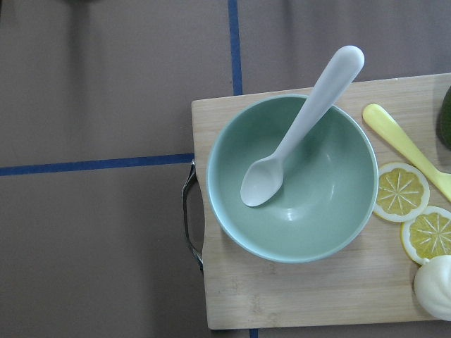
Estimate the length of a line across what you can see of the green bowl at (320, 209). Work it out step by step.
Real size ≈ 13.6 cm
Edge pixels: (292, 95), (292, 262)
Apparent size = 262 - 95 = 167 px
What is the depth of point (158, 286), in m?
0.36
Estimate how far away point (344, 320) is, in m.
0.32
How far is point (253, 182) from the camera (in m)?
0.31
